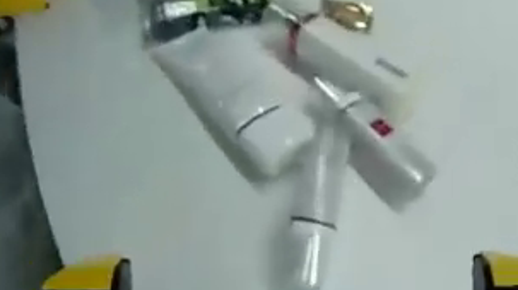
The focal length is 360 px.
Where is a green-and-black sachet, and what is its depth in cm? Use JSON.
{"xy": [207, 2], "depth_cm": 41.3}
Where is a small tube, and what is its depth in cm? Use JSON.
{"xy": [306, 214], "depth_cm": 21.4}
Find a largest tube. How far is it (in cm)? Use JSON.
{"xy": [229, 91], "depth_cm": 28.7}
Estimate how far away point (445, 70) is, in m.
0.359
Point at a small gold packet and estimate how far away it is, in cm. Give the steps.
Pixel: (347, 12)
Edge pixels: (320, 11), (371, 18)
Size in pixels = √((371 − 320)² + (18 − 11)²) = 51 px
Physical size ≈ 6.0 cm
Depth = focal length × physical size ÷ size in pixels = 360 × 6.0 ÷ 51 = 42.4 cm
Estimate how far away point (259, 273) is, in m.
0.214
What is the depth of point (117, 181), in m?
0.250
